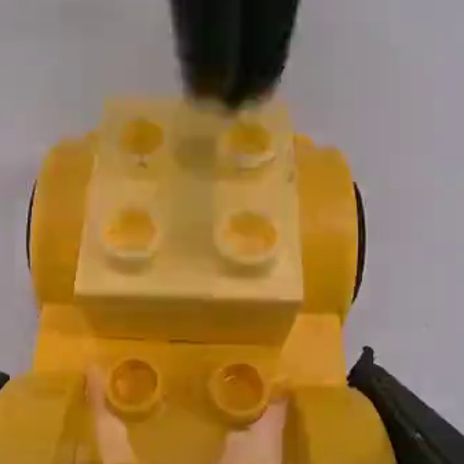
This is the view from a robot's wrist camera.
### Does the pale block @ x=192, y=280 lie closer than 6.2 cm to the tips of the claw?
yes

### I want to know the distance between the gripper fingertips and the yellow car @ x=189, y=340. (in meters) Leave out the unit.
0.017

